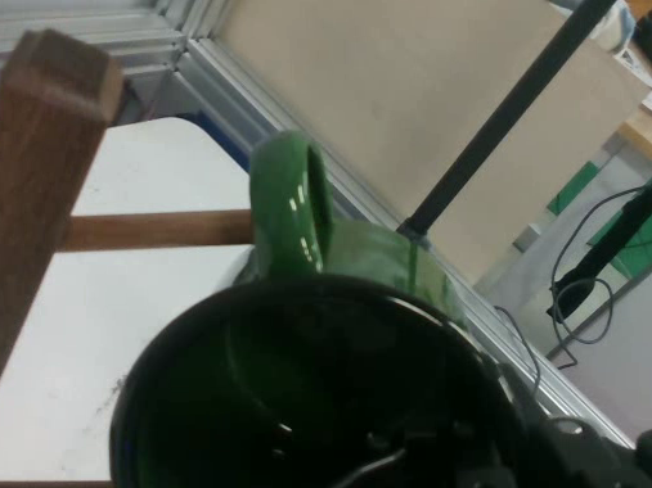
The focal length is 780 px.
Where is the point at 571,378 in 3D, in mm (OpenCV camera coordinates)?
(340, 187, 1067)

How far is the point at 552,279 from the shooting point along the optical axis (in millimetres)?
1001

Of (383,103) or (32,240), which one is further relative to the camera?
(383,103)

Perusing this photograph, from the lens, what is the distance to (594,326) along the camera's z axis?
3.425 ft

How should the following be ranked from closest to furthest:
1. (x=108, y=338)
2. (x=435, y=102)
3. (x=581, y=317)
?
(x=108, y=338), (x=435, y=102), (x=581, y=317)

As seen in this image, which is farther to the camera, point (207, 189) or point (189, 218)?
point (207, 189)

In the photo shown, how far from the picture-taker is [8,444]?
1.496ft

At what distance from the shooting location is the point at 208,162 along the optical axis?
0.762 metres

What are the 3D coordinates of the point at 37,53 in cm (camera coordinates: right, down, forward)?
(-6.3, -4.2, 17.5)

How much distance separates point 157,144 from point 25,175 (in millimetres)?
565

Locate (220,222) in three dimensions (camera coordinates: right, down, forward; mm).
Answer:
(-30, -6, 225)

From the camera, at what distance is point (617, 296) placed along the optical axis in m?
1.048

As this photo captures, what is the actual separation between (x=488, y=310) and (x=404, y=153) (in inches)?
8.54

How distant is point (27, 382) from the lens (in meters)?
0.491

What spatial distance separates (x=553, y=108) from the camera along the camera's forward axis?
2.714 ft

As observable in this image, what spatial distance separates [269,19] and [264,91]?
0.291 ft

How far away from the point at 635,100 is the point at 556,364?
0.415m

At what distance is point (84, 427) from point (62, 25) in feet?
1.643

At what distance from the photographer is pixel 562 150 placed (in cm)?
83.7

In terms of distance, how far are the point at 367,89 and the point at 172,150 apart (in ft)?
1.002

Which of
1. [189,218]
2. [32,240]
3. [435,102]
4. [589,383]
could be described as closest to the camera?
[32,240]

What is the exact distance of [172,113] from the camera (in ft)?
3.458

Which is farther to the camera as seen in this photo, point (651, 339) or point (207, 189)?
point (651, 339)
